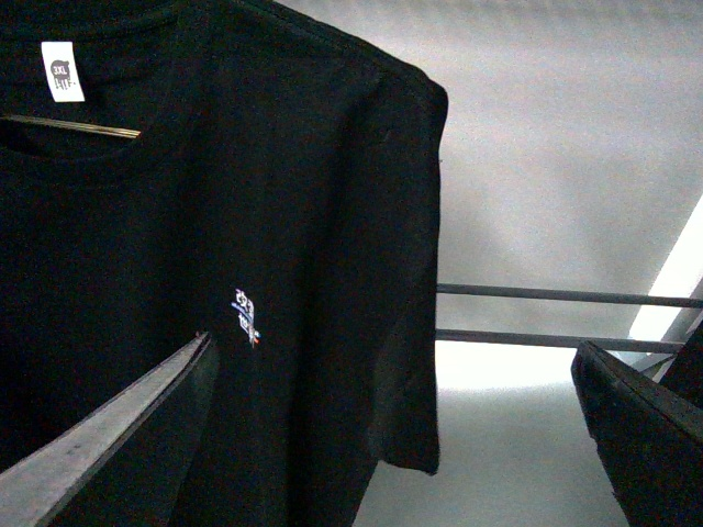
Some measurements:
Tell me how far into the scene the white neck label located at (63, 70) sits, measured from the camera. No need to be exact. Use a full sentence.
The camera sees the white neck label located at (63, 70) at a depth of 0.22 meters.
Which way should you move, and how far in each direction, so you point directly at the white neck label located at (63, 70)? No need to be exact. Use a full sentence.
To aim the arm at the white neck label located at (63, 70), jog it 0.15 meters left and 0.04 meters up.
